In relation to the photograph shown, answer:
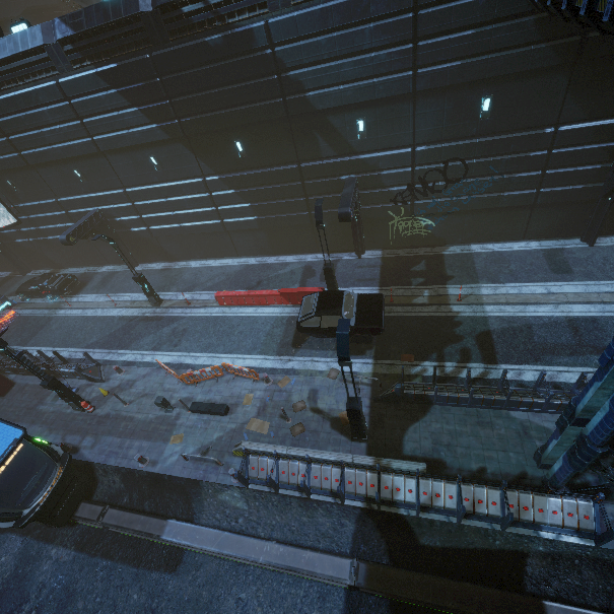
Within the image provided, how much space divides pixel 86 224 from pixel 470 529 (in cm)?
2625

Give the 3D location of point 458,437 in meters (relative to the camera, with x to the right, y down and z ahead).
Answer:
(5.48, 4.76, 11.69)

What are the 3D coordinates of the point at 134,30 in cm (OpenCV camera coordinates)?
(-819, -1308, 1567)

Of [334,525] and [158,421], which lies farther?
[158,421]

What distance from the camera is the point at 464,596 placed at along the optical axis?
8.98m

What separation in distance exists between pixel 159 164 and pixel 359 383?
56.8 ft

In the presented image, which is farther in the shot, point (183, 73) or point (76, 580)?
point (183, 73)

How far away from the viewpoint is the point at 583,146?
14.8m

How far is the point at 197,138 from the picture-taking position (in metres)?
18.2

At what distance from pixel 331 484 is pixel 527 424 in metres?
7.30

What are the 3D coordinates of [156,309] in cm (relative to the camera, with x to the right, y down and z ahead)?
(-989, 15, 2136)

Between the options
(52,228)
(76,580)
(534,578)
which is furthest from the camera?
(52,228)

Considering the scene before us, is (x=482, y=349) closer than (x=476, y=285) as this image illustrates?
Yes

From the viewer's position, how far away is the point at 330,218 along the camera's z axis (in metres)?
19.8

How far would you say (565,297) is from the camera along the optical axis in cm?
1510

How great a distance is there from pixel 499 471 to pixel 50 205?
3083 cm

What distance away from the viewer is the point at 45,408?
1702cm

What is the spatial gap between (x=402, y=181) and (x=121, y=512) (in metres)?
19.9

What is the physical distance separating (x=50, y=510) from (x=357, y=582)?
1146cm

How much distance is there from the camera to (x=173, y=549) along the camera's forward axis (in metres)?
12.0

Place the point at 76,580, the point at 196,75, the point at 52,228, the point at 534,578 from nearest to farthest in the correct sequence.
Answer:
the point at 534,578 < the point at 76,580 < the point at 196,75 < the point at 52,228

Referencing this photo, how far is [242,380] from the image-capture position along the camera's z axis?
51.3 ft

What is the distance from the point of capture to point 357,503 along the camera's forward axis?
35.5ft
